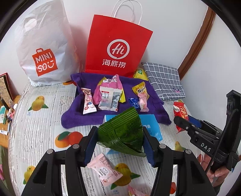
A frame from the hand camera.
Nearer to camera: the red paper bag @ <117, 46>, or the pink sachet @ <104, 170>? pink sachet
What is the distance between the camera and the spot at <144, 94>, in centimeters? 35.1
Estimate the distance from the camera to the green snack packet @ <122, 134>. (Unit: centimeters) 9.8
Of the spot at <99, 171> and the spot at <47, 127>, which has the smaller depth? spot at <99, 171>
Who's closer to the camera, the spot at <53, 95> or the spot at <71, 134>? spot at <71, 134>
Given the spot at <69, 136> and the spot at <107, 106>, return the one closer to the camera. spot at <69, 136>
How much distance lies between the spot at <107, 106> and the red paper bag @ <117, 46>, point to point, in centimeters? 21.6
